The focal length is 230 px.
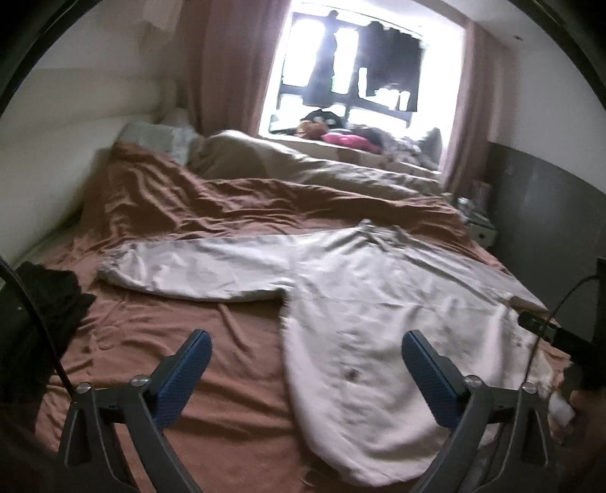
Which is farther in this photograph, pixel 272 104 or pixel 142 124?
pixel 272 104

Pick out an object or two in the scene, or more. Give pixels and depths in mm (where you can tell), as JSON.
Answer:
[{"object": "brown bedspread", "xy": [208, 212], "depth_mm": 705}, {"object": "beige duvet", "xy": [303, 171], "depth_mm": 1079}, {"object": "large pale beige shirt", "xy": [379, 303], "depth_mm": 464}, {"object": "black garment", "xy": [46, 303]}]

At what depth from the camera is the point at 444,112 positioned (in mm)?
1535

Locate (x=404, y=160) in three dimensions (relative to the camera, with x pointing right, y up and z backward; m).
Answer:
(0.827, 0.852, -1.702)

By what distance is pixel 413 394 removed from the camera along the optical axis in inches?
11.06

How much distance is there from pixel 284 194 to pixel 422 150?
172.4 centimetres

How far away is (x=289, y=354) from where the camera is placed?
0.318 metres

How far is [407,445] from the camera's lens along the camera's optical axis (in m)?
0.204

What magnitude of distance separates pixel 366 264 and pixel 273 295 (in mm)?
278

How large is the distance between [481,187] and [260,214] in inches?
72.26

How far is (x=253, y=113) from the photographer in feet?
4.118

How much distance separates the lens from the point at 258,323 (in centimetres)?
38.3

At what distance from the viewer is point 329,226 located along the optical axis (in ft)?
2.542

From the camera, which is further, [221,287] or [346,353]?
[221,287]

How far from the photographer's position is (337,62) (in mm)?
1446

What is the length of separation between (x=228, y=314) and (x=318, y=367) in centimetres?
17.7

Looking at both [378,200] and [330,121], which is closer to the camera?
[378,200]

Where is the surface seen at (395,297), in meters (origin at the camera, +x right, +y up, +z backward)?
(0.201, -0.078, -0.492)
